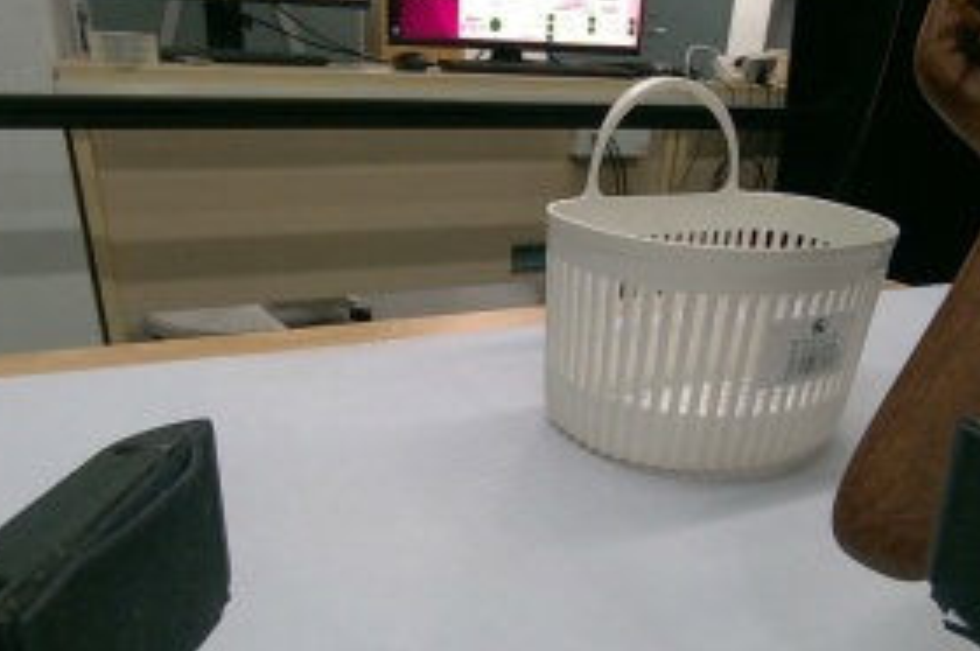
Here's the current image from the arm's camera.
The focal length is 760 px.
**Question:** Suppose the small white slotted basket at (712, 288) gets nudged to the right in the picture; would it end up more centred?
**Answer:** no

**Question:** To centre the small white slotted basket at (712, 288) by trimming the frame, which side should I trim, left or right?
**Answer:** left

